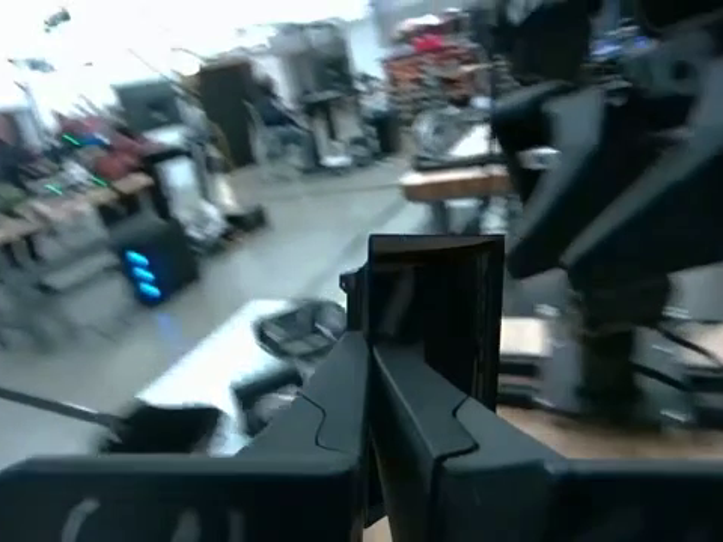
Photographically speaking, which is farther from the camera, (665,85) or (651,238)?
(665,85)

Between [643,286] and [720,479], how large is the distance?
44.3cm

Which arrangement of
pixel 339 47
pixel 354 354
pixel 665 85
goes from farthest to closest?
pixel 339 47 > pixel 665 85 > pixel 354 354

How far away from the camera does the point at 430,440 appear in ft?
0.213

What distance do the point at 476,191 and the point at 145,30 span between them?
4.220 m

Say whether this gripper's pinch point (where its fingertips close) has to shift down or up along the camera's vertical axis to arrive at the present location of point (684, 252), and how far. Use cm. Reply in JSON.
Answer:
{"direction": "up", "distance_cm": 2.5}

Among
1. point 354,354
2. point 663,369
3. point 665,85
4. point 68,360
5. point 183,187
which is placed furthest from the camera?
point 183,187

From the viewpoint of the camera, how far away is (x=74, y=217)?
3.085 m

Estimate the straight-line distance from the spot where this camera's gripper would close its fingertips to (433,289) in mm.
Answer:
26

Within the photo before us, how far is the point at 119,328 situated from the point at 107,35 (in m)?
2.769

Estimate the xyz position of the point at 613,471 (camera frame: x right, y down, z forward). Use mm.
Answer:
(18, 15, 36)

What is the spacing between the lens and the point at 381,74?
526.0 cm

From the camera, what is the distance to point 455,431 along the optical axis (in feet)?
0.215

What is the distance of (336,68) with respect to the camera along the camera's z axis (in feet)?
16.946

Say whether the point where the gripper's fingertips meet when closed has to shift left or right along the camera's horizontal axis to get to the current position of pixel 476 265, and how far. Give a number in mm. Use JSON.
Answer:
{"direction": "right", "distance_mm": 27}

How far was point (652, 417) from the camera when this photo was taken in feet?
1.486

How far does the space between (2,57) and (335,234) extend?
2.943 m

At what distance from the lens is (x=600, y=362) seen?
0.480 meters

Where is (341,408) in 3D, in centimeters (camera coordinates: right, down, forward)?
(-0.3, 2.0, 7.0)

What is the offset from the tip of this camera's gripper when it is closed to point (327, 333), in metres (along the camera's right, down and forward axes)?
(-0.033, 0.035, 0.315)

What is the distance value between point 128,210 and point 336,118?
262.6 centimetres

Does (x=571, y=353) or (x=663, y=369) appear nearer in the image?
(x=663, y=369)

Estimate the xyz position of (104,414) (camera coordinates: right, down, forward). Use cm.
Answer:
(-120.8, 67.6, 219.9)

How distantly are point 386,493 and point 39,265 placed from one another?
11.422 ft

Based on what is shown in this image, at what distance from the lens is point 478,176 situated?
1447 millimetres

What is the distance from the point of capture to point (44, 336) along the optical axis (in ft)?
9.782

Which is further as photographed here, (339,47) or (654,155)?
(339,47)
